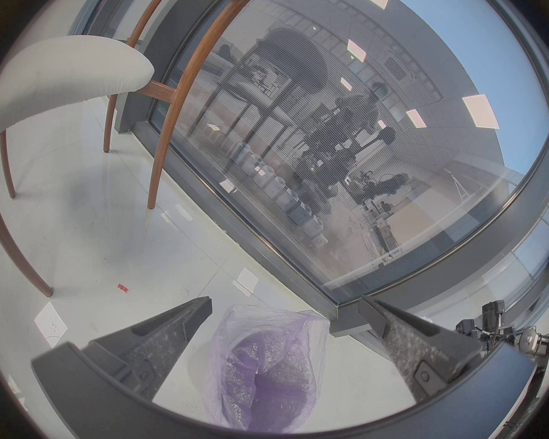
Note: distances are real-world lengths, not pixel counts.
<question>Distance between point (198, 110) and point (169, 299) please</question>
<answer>Just about 69 cm.</answer>
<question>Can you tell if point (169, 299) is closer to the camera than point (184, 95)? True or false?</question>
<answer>false</answer>
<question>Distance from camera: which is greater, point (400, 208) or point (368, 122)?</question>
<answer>Point (400, 208), it's more distant.</answer>
